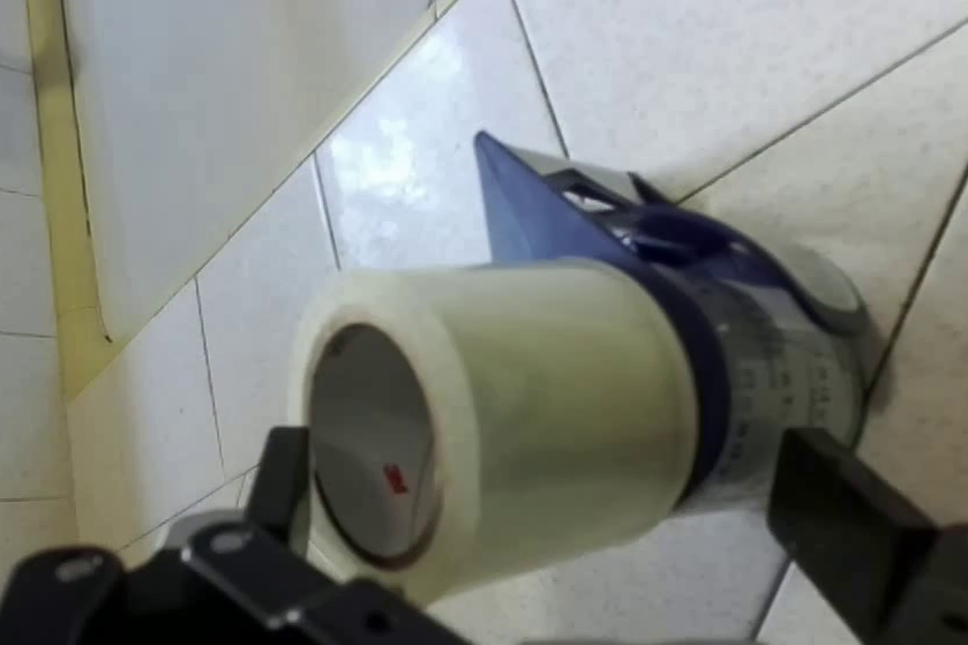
the cream cylindrical tape roll at pixel 492,384 breadth: 2.7 in
the cream cylindrical tape roll at pixel 492,384 camera range: 4.9 in
